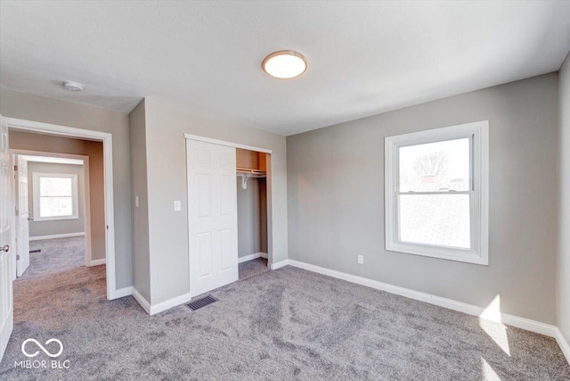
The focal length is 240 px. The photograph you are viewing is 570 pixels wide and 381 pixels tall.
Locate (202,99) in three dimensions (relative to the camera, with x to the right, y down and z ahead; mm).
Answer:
(-938, -1035, 2719)

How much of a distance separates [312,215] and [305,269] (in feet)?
3.08

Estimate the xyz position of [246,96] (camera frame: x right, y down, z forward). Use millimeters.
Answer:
(-430, -1037, 2648)

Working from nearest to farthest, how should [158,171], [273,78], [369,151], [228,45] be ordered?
[228,45]
[273,78]
[158,171]
[369,151]

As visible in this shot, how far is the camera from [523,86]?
2.27m

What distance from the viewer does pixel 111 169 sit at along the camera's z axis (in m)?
3.00

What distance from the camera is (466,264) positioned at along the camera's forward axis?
102 inches

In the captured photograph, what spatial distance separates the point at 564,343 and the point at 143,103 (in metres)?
4.49

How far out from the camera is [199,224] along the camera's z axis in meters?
3.18

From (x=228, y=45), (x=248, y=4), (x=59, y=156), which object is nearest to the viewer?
(x=248, y=4)

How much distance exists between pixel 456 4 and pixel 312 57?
929 mm

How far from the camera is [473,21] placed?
4.97ft

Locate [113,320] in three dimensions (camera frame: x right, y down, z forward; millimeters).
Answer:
(-1784, 1353, 2484)

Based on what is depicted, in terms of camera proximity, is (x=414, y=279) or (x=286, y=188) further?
(x=286, y=188)

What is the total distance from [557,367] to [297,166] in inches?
138

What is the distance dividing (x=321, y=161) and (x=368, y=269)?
5.77 feet

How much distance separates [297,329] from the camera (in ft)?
7.53

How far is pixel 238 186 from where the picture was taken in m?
4.53

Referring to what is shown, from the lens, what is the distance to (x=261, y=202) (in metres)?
4.83

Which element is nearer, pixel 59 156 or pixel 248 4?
pixel 248 4

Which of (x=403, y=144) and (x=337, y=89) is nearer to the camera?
(x=337, y=89)

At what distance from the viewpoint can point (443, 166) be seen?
2791mm

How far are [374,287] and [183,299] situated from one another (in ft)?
8.13
